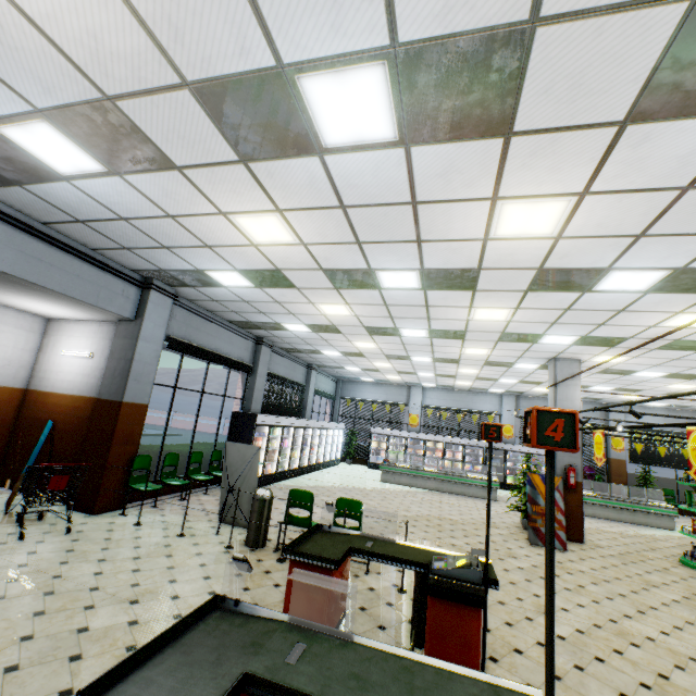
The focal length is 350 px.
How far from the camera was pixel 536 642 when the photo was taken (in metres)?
4.32

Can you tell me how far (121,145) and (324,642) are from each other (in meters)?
4.97

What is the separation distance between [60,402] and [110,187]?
19.4 feet

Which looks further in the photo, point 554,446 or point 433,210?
point 433,210

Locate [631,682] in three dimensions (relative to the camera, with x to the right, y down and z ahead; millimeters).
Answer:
(3070, 3624, 3771)

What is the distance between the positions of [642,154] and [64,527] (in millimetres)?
9449

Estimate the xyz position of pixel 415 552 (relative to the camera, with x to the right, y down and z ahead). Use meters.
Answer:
(0.80, 2.40, 4.08)

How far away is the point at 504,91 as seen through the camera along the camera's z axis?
271 centimetres

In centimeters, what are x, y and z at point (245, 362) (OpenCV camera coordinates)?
(-347, 50, 1174)

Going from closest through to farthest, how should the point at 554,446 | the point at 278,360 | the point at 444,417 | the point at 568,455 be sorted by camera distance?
the point at 554,446
the point at 568,455
the point at 278,360
the point at 444,417

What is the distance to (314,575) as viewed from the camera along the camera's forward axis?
12.1ft

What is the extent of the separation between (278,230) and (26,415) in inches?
313

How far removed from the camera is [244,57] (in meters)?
2.69

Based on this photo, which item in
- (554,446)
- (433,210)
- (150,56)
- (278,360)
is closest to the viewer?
(554,446)

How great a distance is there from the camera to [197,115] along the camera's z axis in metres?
3.29

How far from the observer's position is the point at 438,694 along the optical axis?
1907mm

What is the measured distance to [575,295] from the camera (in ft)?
20.0

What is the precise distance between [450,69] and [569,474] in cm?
1029

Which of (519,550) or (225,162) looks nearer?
(225,162)

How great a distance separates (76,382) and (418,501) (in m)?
10.6

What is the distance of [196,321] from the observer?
959cm

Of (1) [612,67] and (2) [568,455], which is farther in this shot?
(2) [568,455]

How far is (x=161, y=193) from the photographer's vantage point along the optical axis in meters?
4.59
